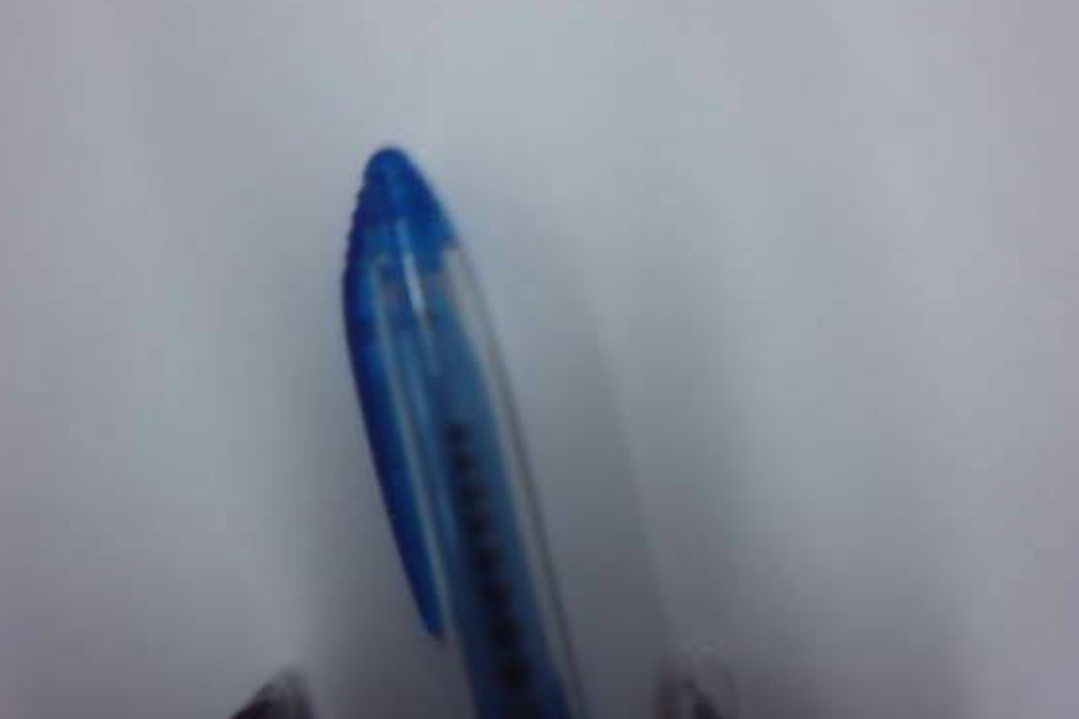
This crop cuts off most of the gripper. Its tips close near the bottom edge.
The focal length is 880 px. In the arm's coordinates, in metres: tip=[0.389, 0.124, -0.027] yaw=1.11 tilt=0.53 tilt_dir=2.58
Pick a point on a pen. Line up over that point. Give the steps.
Pen: pixel (444, 438)
Spot straight below the gripper: (469, 668)
Gap right in the picture ~ -0.003 m
Gap up in the picture ~ 0.029 m
Picture right, in the arm's axes = (cos(yaw), sin(yaw)) = (cos(1.11), sin(1.11)) = (0.445, 0.896)
Picture up, in the arm's axes = (-sin(yaw), cos(yaw)) = (-0.896, 0.445)
Move = gap right * picture right + gap up * picture up = -0.003 * (0.445, 0.896) + 0.029 * (-0.896, 0.445) = (-0.027, 0.010) m
New position = tip + move = (0.389, 0.124) + (-0.027, 0.010) = (0.362, 0.134) m
Length of the move = sqrt((-0.027)**2 + 0.010**2) = 0.029 m
Lined up to begin with (within 0.02 m)? 0.029 >= 0.02, so no
